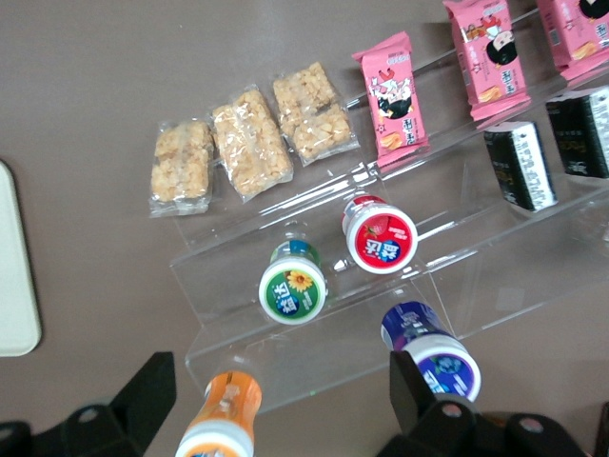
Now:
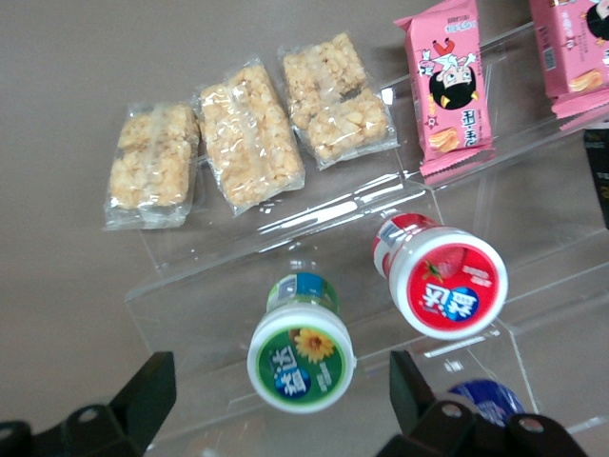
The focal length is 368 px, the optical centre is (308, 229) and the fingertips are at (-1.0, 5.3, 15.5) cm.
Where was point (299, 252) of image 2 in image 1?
[291, 227]
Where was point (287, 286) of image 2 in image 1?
[283, 248]
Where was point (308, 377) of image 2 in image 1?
[297, 301]
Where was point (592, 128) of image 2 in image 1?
[488, 130]
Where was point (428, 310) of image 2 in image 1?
[369, 256]
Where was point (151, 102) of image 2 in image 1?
[175, 120]
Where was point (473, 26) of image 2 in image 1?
[407, 58]
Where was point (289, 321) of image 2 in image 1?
[283, 267]
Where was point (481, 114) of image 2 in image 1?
[416, 121]
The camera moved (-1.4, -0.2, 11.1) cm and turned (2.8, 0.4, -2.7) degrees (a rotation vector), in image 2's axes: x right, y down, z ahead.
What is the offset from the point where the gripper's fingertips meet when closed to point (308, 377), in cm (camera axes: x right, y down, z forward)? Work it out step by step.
Same point in image 1: (297, 301)
Lens distortion: small
Without the rotation = (297, 301) rotated by (-2.8, -0.4, 2.7) degrees = (290, 319)
Shift in y = 319 - 377 = -58 px
Pixels from centre = 319 - 229 = 90 px
Depth = (focal length · move down - pixels from centre · move ahead) / shift = (368 · (-0.2) - 90 · 11.1) / (-58) = (-73.6 - 999) / (-58) = -1072.6 / (-58) = 18.5 cm
Right of the camera = (x - centre x) · depth / focal length = (308 - 308) · 18.5 / 368 = 0.0 cm
Down from the camera = (y - centre y) · depth / focal length = (377 - 229) · 18.5 / 368 = 7.4 cm
Offset = (right, down, depth) - fingertips = (0.0, 7.4, 18.5) - (-1.0, 5.3, 15.5) = (1.0, 2.1, 3.0) cm
Between the fingers? no
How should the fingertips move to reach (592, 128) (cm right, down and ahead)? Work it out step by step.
Same point in image 1: (488, 130)
Lens distortion: small
Without the rotation = (488, 130) rotated by (-2.8, -0.4, 2.7) degrees = (487, 158)
Shift in x = 487 - 592 = -105 px
Pixels from centre = 487 - 308 = 179 px
Depth = (focal length · move right - pixels from centre · move ahead) / shift = (368 · (-1.4) - 179 · 11.1) / (-105) = (-515.2 - 1986.9) / (-105) = -2502.1 / (-105) = 23.8 cm
Right of the camera ≈ 18.6 cm
Down from the camera ≈ -6.6 cm
Offset = (right, down, depth) - fingertips = (18.6, -6.6, 23.8) - (-1.0, 5.3, 15.5) = (19.6, -11.9, 8.3) cm
Between the fingers? no
